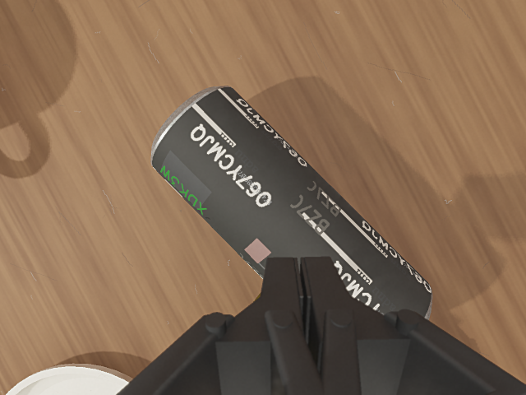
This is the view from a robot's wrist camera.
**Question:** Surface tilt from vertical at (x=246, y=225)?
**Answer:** 70°

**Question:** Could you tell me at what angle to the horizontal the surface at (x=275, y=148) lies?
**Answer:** 53°

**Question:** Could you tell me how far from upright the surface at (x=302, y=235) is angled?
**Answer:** 81°

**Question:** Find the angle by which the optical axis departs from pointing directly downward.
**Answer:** 8°

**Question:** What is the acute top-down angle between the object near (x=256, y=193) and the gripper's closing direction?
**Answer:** 46°

